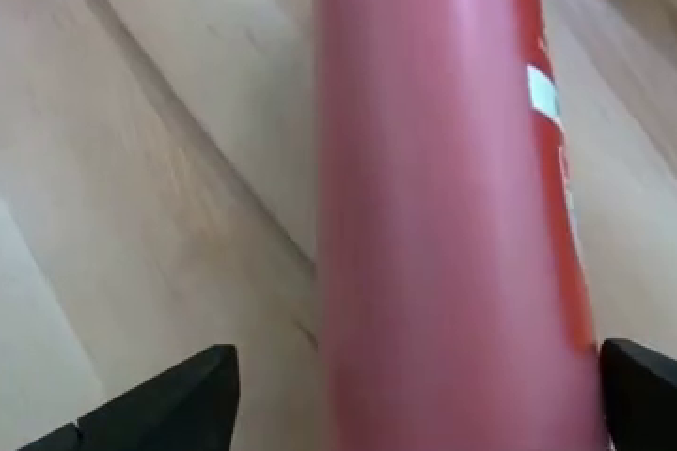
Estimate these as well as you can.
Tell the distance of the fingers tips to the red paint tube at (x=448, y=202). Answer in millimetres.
32
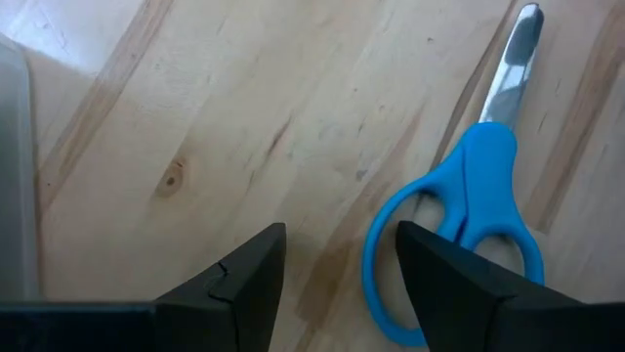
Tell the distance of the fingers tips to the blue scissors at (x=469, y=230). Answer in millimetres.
41
